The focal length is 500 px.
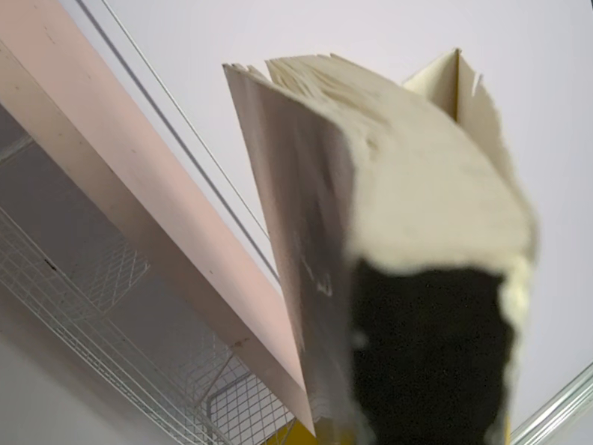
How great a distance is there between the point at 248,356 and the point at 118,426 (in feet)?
1.480

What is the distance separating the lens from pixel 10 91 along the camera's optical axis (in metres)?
0.185

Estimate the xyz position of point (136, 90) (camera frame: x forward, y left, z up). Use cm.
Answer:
(50.8, 13.7, 11.2)

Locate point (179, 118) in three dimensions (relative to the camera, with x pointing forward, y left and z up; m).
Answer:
(0.525, 0.104, 0.093)

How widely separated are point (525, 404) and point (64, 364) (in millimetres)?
678

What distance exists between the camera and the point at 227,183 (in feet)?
1.828

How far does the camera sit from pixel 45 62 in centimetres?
21.7

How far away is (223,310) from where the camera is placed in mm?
244

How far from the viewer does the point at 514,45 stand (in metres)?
0.600

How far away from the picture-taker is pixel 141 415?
0.648 meters

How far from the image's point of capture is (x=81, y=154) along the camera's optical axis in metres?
0.199

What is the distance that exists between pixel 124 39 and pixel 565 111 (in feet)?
1.785

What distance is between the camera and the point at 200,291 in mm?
235

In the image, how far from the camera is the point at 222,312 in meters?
0.244

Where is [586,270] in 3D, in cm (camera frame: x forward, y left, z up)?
(75.2, -48.0, -7.4)
